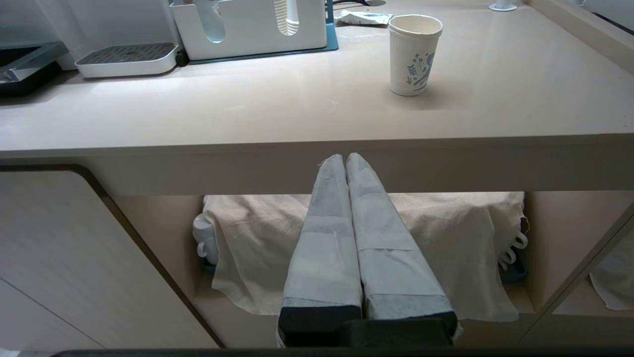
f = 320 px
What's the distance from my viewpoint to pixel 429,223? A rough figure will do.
27 inches
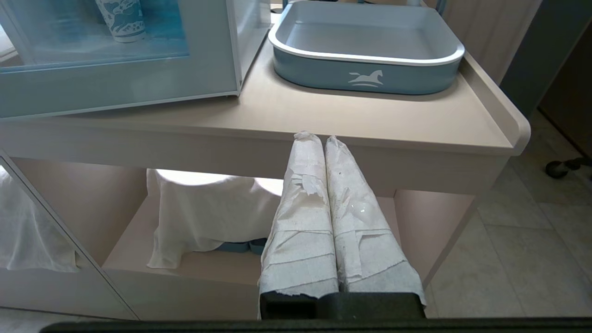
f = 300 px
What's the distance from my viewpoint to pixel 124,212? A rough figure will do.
34 inches
